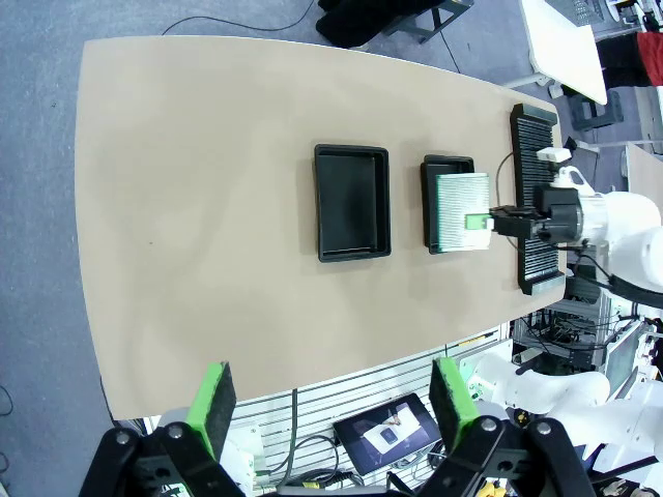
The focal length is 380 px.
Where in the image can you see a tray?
(353,203)

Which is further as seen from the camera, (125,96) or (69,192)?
(69,192)

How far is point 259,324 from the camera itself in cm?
58.2

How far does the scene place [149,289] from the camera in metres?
0.500

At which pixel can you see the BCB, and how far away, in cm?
(461, 197), 53.3 cm

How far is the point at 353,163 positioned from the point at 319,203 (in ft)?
0.357

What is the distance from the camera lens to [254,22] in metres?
1.358

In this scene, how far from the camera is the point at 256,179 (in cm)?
56.0

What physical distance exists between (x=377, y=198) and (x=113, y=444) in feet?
1.991

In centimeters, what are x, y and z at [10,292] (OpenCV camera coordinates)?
(-120.3, 14.7, 101.7)

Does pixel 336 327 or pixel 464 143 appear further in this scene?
pixel 464 143

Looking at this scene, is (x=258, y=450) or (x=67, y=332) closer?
(x=258, y=450)

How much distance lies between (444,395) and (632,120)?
5043mm

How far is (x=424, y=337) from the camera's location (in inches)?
29.17

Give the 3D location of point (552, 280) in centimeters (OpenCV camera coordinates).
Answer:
(59.5, 7.2, 88.1)

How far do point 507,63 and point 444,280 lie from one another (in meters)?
2.150

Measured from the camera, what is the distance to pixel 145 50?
0.458m

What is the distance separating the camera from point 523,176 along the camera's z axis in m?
0.824

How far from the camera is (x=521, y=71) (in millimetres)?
2198
